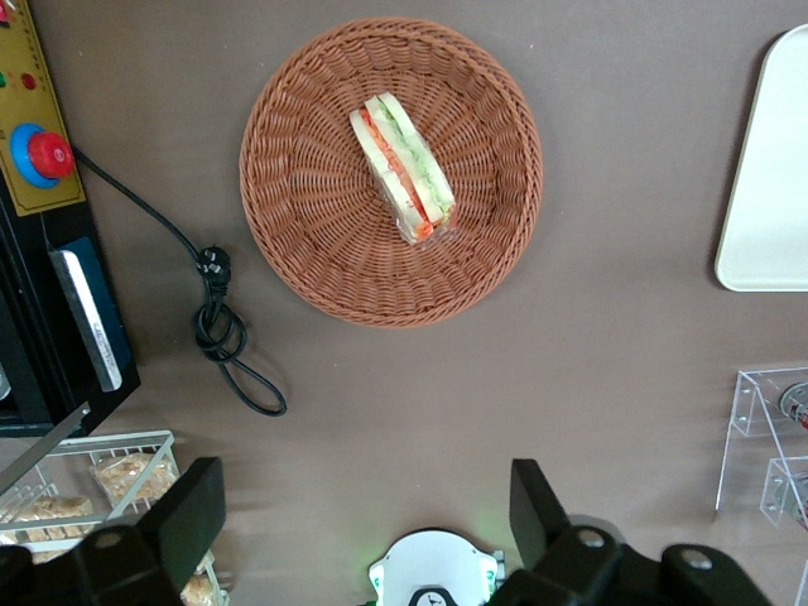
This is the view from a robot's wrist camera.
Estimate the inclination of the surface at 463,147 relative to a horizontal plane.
7 deg.

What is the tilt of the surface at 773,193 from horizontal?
2 deg.

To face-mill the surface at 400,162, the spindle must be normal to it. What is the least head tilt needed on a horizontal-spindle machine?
44 deg.

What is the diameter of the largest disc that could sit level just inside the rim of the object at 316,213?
27.4 centimetres.

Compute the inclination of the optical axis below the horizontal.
69 deg.

